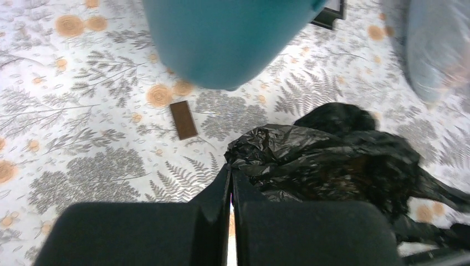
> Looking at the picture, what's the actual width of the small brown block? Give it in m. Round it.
0.03 metres
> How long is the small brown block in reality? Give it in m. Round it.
0.06 metres
